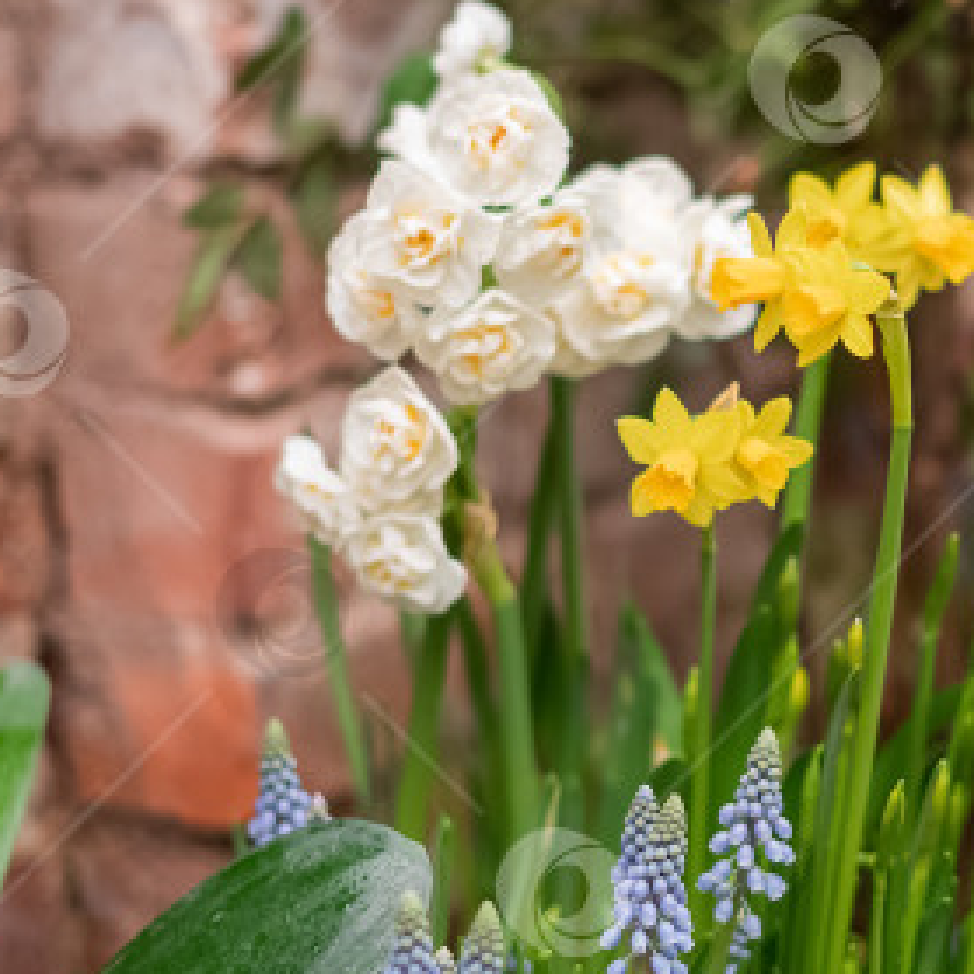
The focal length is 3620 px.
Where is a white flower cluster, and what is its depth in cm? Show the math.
Pixel: (493, 294)
Endpoints: (347, 560), (563, 127)
Apparent size = √((563 - 347)² + (560 - 127)²) = 484 px
Real size ≈ 12.4 cm
Distance = focal length × real size / apparent size = 3620 × 12.4 / 484 = 92.7 cm
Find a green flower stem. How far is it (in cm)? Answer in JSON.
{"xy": [867, 738], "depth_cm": 90.0}
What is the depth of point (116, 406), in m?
1.15
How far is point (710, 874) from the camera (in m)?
0.88
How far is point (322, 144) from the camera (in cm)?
112.5
